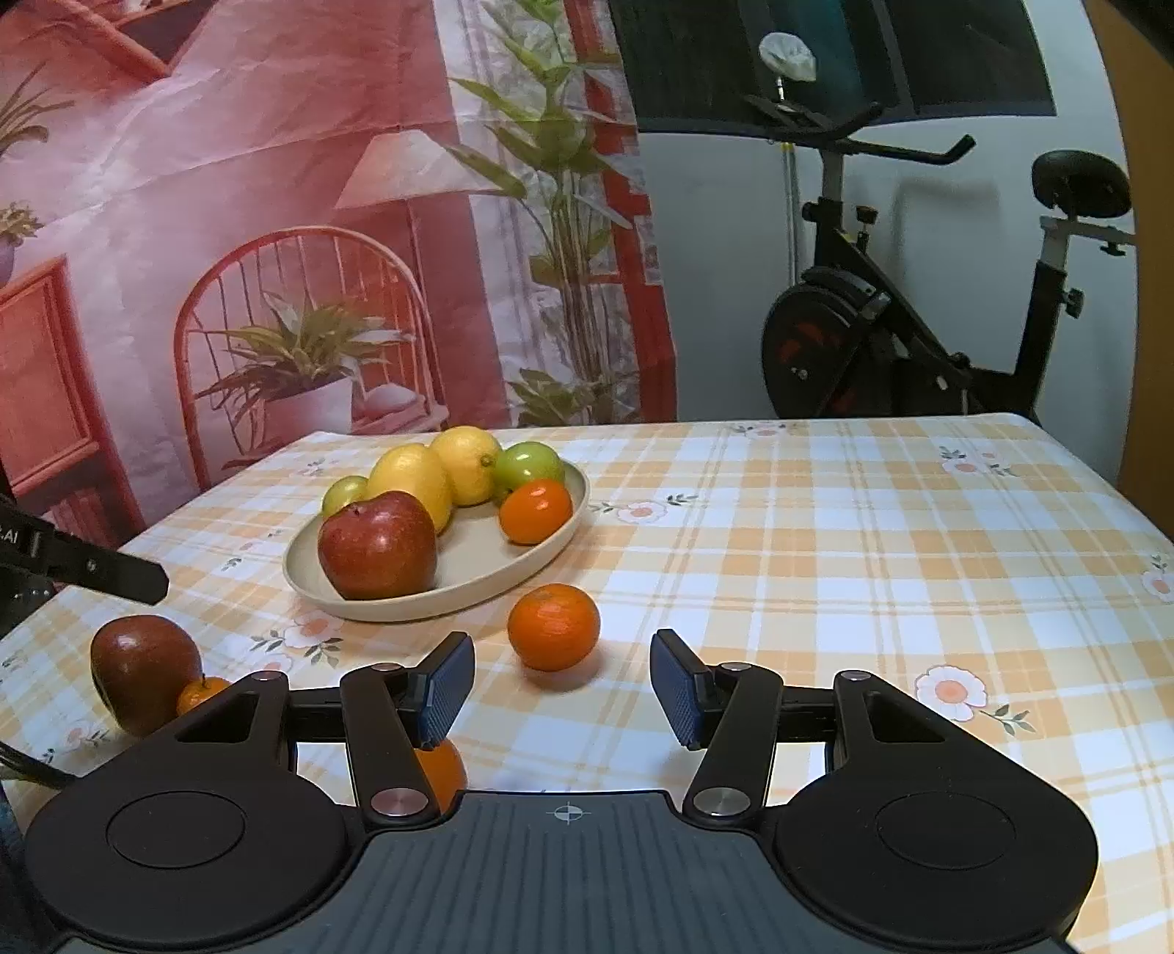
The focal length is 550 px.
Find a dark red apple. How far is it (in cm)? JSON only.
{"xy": [376, 548], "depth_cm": 24.4}
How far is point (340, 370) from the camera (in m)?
0.768
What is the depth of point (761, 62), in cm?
124.8
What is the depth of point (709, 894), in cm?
4.1
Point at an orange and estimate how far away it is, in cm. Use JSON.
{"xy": [552, 627], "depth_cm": 21.0}
